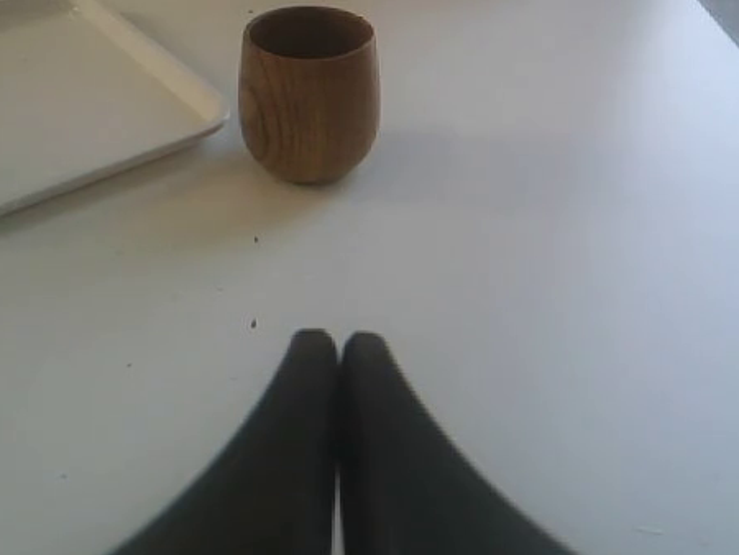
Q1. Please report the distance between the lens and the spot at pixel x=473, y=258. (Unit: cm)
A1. about 42.1 cm

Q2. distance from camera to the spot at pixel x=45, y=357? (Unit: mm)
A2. about 353 mm

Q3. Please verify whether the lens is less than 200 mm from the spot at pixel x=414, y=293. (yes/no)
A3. no

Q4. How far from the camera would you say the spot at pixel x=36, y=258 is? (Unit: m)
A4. about 0.403 m

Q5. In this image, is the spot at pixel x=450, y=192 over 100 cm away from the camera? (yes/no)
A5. no

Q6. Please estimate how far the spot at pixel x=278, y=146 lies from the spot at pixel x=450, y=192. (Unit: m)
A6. about 0.103 m

